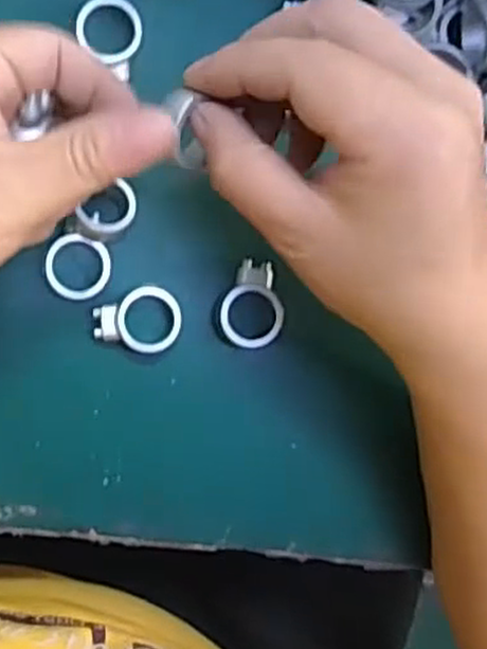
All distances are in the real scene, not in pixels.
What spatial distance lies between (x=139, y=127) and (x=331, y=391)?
153 millimetres

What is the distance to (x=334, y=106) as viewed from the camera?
0.218 meters

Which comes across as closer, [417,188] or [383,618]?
[417,188]

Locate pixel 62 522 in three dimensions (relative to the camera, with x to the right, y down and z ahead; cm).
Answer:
(-7.3, 8.0, 30.6)

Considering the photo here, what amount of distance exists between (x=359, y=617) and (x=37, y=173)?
0.342 metres

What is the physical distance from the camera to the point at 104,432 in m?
0.307

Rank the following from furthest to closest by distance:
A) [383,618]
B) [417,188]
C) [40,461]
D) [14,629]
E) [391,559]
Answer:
[383,618] > [391,559] > [40,461] > [14,629] > [417,188]

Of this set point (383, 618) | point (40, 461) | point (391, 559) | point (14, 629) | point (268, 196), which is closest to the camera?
point (268, 196)

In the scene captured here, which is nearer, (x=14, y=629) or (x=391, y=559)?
(x=14, y=629)

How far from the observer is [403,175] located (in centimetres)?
21.5

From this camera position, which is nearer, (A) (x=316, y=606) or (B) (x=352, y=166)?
(B) (x=352, y=166)

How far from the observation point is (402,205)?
21.9 cm

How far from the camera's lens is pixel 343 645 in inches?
17.91

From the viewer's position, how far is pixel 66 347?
299 millimetres

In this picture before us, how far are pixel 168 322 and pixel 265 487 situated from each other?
82mm

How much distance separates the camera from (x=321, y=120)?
0.723ft

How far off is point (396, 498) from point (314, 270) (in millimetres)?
133

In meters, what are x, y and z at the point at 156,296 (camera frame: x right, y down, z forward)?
(-0.035, -0.011, 0.302)

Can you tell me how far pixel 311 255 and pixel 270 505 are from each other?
13.0 centimetres

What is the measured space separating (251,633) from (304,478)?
0.558ft

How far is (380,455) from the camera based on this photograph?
33.3cm

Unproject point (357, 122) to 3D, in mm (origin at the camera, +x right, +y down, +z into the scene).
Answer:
(30, -55, 216)

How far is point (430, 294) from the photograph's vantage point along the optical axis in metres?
0.235
